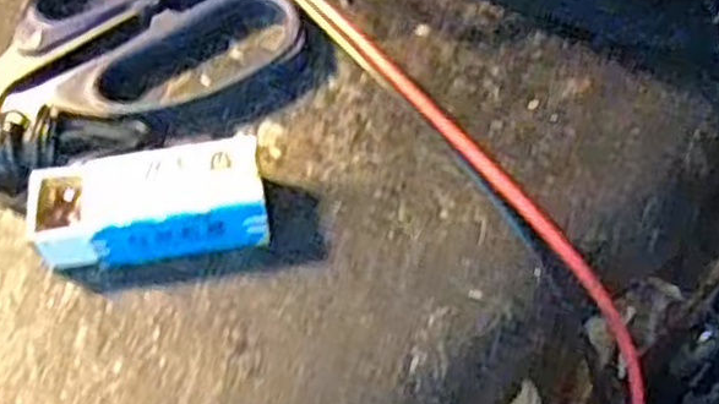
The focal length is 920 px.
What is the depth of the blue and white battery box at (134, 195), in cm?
24.7
